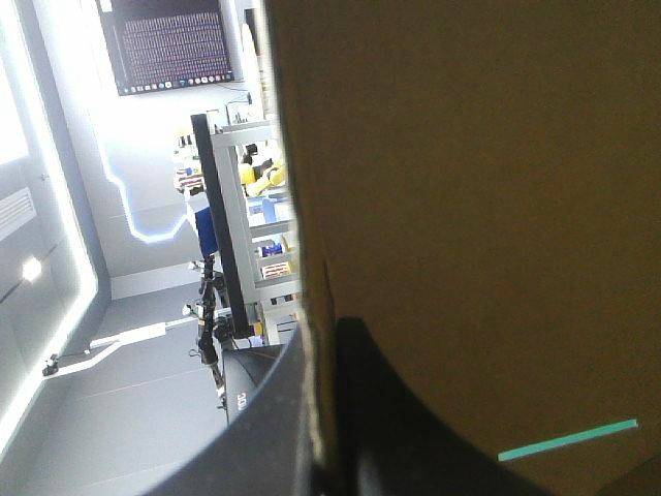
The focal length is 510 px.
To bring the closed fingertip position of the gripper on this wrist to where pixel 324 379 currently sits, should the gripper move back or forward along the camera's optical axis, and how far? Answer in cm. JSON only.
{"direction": "back", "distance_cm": 2.4}

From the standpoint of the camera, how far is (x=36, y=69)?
4.103m

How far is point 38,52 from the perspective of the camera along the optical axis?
4.153 m

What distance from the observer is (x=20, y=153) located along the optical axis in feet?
13.199

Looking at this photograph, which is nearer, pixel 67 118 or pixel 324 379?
pixel 324 379

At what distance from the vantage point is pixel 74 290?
4.524 meters

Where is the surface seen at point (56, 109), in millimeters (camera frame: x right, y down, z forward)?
(-2261, -953, 4322)

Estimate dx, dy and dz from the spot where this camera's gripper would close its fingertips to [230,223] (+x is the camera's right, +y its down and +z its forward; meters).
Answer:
(-0.278, -0.028, 1.357)

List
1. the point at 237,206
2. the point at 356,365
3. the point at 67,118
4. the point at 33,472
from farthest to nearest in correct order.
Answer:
the point at 67,118 > the point at 33,472 > the point at 237,206 > the point at 356,365

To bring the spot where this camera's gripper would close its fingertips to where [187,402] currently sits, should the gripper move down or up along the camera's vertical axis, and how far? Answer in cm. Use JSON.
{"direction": "down", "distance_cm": 126.6}

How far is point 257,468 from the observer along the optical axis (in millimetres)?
63

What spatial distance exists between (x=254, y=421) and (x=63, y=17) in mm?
4923

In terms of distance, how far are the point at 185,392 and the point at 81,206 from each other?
1.970 meters

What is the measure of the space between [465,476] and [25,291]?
4501mm

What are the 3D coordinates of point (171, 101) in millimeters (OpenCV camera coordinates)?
(-1373, -1077, 4568)

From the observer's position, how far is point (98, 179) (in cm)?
464.3

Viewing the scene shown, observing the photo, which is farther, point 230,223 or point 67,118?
point 67,118

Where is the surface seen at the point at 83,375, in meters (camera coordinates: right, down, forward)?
(-1.875, 1.182, 3.980)

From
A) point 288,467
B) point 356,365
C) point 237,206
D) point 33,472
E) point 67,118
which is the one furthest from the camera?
point 67,118

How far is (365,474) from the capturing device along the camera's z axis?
0.212 ft

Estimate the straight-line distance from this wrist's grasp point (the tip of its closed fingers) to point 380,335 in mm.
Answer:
45

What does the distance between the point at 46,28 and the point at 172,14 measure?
99.9cm

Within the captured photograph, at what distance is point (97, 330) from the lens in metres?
4.640

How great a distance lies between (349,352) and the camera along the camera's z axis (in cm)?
9.8

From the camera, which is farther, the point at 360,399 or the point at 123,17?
the point at 123,17

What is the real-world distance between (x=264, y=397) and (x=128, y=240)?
16.855ft

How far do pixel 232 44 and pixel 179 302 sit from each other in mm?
2441
